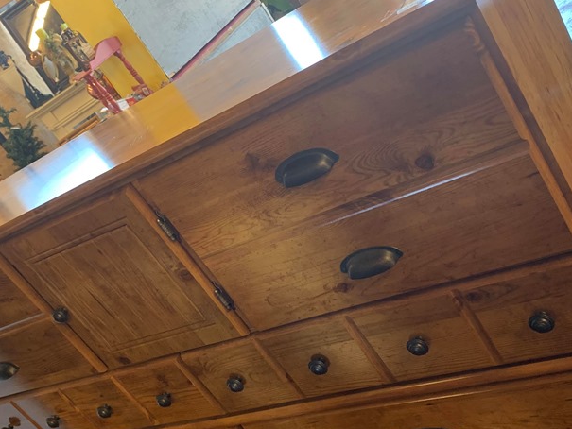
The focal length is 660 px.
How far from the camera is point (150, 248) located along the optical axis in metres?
1.24

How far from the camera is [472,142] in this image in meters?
0.91

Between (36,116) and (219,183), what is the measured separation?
461 cm

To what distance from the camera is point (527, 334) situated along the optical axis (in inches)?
42.5

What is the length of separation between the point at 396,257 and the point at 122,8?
238cm

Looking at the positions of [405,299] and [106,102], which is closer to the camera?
[405,299]

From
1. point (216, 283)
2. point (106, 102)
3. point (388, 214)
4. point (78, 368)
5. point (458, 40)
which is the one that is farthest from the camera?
point (106, 102)

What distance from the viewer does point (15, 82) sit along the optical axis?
5.32 m

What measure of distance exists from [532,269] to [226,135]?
0.51m

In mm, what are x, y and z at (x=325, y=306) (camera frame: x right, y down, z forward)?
(72, 168, 1198)

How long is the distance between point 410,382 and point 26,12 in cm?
491

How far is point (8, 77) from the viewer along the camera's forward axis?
17.4 feet

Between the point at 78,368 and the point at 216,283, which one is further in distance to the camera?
the point at 78,368

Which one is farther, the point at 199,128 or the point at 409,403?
the point at 409,403

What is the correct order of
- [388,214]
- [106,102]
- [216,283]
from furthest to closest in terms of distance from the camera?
[106,102] > [216,283] > [388,214]

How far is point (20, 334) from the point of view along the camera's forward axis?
61.2 inches

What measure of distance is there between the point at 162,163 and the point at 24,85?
184 inches

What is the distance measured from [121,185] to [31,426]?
1.03 m

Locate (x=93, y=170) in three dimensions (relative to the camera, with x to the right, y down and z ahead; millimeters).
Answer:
(-359, -81, 1246)

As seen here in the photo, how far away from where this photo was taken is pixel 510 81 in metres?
0.88

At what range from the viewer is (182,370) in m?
1.46

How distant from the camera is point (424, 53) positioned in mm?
873

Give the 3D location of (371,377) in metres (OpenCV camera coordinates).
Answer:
(0.17, 0.32, 1.28)
